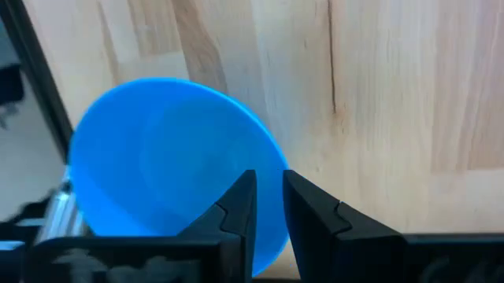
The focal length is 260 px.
Input: Does the extended centerline of the gripper come within 40mm of the blue bowl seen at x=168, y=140? True or false?
Output: false
Input: What advance is still needed to bring the fingertips level with the blue bowl? A rough figure will do.
Output: Roughly 43mm.
